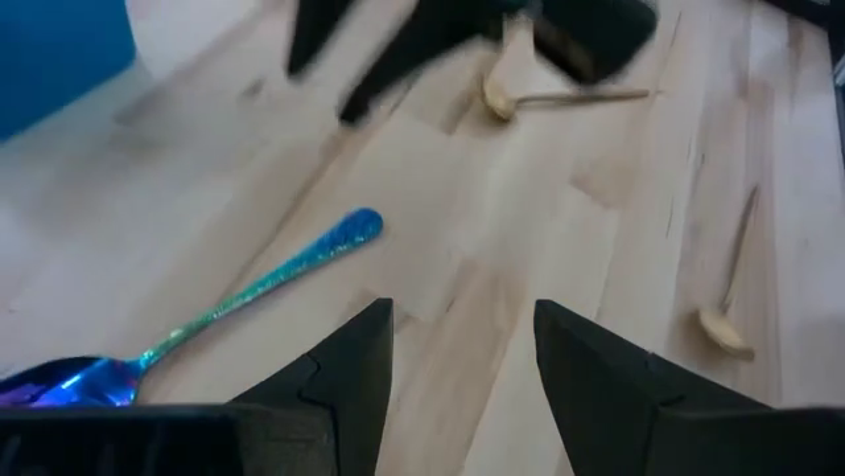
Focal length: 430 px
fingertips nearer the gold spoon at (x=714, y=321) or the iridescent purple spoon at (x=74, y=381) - The iridescent purple spoon
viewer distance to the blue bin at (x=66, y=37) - 8.8 in
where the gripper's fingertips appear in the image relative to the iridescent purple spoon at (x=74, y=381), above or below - Above
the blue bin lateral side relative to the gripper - Left
